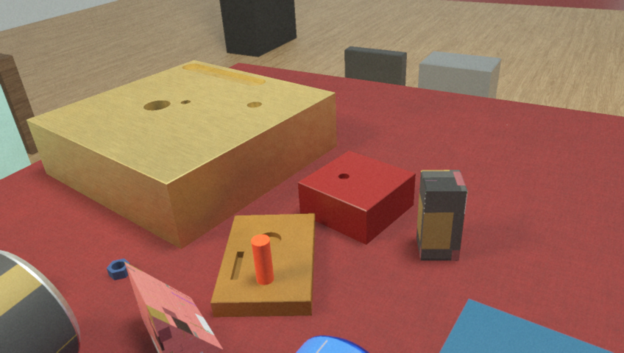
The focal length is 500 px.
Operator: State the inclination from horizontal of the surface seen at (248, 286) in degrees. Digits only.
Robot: 0
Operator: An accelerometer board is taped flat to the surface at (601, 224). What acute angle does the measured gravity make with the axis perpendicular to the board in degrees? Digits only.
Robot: 0
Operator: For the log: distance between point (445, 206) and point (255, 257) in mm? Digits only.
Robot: 119
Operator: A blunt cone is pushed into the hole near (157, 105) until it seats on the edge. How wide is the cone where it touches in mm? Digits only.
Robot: 24
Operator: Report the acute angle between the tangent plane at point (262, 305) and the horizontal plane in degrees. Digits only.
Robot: 89
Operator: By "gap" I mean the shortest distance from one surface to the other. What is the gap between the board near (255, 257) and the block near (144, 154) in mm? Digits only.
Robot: 15
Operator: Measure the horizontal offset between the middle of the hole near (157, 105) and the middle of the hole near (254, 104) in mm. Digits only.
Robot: 89
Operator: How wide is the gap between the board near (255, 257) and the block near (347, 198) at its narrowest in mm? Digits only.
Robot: 5
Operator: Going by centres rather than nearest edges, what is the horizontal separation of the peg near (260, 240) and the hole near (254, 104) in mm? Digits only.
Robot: 177
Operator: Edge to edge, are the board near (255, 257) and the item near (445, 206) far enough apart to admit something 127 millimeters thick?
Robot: no
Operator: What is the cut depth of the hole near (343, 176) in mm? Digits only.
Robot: 4
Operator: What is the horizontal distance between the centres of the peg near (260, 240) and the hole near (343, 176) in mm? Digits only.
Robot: 105
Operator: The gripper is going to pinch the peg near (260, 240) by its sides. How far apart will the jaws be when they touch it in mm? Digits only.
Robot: 11
